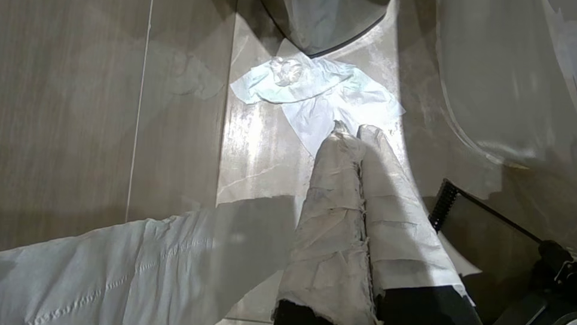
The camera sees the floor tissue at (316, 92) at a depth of 63.2cm.
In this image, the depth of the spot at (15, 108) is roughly 23.3cm.
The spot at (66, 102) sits 27.6cm from the camera.
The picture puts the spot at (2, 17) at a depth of 21.6cm.
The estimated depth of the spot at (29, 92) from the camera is 24.1cm.
